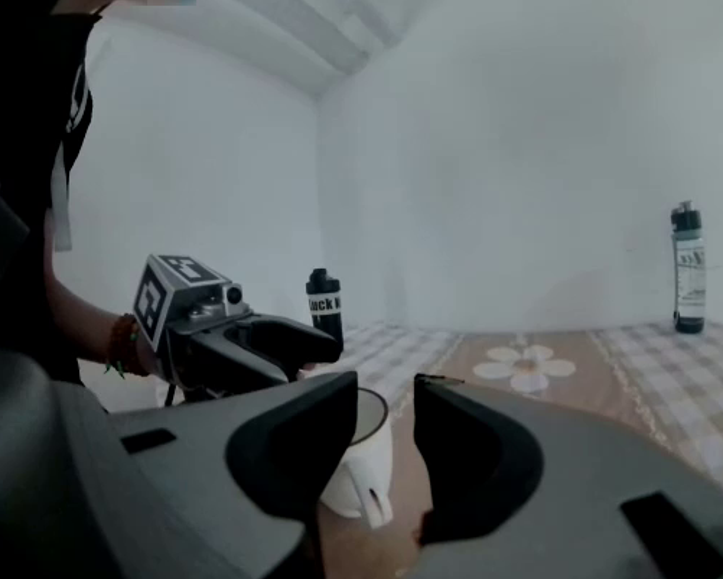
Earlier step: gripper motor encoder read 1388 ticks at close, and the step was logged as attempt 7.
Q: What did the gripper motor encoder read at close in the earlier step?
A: 1388 ticks
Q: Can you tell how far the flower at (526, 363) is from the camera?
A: ~32.1 centimetres
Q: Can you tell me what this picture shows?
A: A gripper's dark jaws are near a white cup on a patterned tablecloth, with another gripper beside it, a person at the left and two bottles farther back.
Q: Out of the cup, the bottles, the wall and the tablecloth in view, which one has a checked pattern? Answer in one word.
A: Tablecloth
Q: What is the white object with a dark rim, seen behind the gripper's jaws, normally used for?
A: Holding drinks
